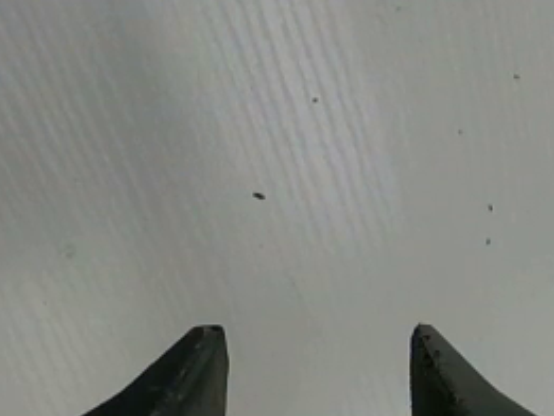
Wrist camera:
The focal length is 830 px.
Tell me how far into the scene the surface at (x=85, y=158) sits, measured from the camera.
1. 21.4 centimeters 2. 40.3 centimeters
1

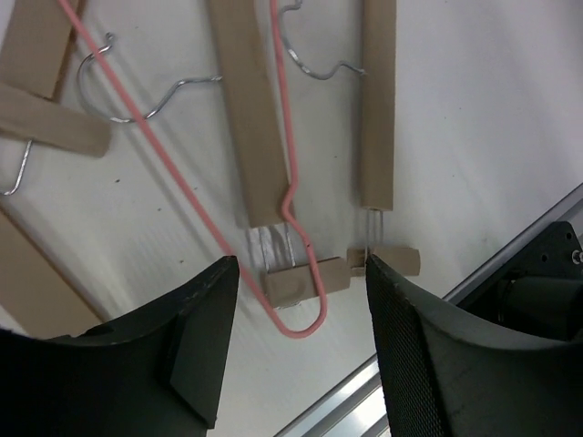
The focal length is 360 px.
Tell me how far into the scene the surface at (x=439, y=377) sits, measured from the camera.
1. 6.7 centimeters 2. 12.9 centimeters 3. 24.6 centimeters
1

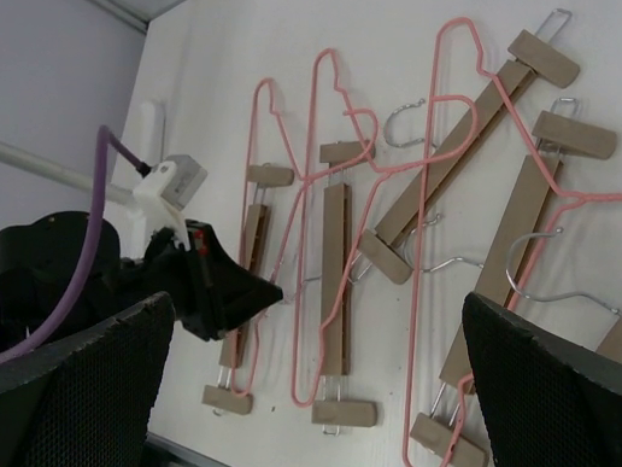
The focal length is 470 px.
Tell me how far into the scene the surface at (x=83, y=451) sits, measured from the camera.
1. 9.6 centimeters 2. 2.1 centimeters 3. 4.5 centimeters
1

